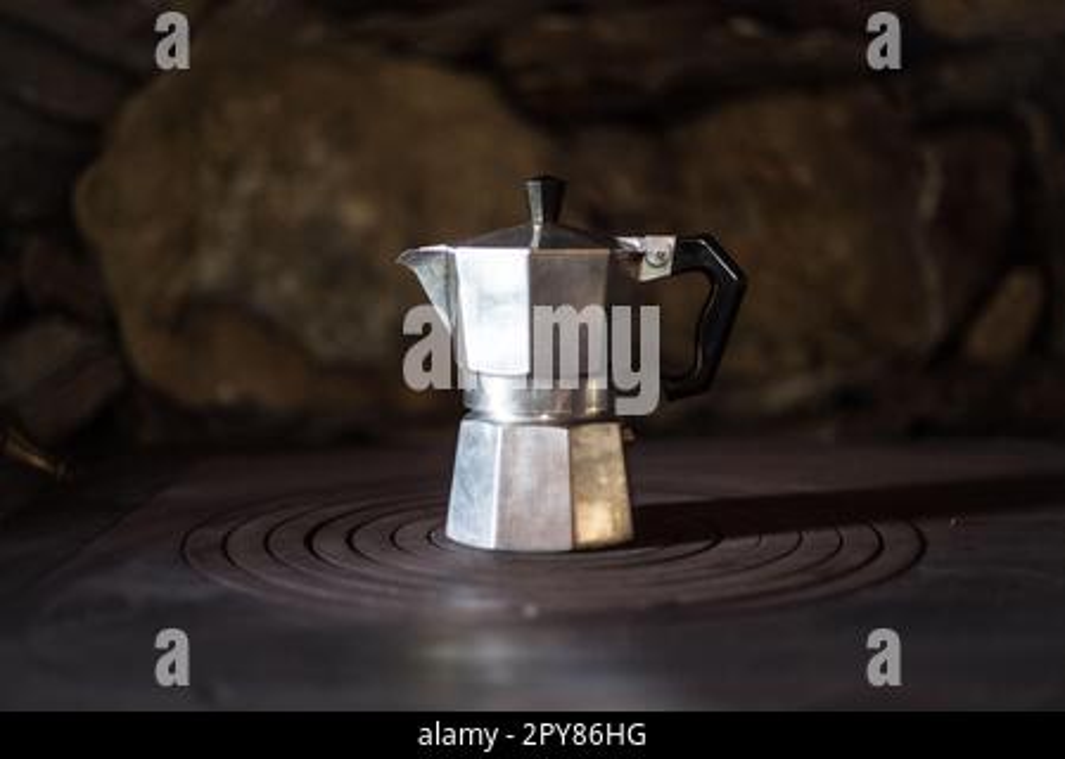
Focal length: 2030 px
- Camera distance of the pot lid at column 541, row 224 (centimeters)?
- 81.9 centimeters
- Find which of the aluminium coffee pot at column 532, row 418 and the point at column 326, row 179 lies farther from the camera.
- The point at column 326, row 179
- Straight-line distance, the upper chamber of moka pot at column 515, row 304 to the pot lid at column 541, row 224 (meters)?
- 0.036 meters
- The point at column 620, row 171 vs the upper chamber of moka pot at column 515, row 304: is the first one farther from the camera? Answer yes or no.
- Yes
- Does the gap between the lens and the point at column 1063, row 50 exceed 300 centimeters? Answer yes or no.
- No
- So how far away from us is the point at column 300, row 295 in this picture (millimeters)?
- 1178 millimeters
